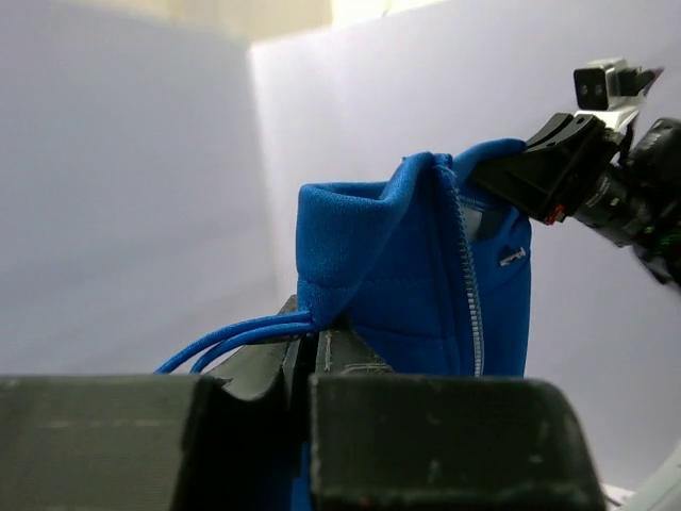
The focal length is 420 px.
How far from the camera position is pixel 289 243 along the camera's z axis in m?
1.07

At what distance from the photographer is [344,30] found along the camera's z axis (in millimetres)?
843

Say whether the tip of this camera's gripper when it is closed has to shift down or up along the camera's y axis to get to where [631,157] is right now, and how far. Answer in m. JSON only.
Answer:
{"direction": "up", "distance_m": 0.117}

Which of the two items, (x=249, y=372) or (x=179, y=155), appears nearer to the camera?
(x=249, y=372)

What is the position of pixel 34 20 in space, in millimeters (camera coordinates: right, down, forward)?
(-455, -364, 632)

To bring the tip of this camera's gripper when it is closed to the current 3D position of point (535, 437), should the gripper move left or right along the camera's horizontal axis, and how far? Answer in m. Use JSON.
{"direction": "right", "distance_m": 0.021}

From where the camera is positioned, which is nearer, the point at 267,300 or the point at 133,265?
the point at 133,265

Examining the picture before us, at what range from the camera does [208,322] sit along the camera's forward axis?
0.95m

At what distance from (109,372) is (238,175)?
0.51 meters

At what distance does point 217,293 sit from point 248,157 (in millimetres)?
338

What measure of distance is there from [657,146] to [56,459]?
1.645ft

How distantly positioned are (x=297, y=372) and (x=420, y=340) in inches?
3.82

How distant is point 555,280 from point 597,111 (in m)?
0.44

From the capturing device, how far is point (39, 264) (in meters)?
0.66

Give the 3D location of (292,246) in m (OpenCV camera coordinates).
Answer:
(-0.104, -0.034, 1.075)

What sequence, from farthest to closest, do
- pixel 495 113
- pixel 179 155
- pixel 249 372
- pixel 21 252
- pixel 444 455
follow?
pixel 179 155, pixel 495 113, pixel 21 252, pixel 249 372, pixel 444 455

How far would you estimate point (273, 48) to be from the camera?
3.086 ft

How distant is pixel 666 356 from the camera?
71.4cm

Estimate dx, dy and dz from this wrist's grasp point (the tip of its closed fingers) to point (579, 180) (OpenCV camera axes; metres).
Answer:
(0.230, -0.089, 0.228)

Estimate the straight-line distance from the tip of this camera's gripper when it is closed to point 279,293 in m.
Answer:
1.02

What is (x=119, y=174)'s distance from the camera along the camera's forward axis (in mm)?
754

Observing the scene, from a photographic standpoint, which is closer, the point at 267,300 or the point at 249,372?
the point at 249,372

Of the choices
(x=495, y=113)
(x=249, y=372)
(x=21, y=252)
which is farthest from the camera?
(x=495, y=113)

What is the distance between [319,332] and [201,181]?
0.86m

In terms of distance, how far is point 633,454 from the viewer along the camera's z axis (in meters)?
0.79

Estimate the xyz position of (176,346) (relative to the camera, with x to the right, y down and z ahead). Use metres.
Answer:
(-0.331, 0.184, 0.881)

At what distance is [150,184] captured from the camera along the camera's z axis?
0.81 metres
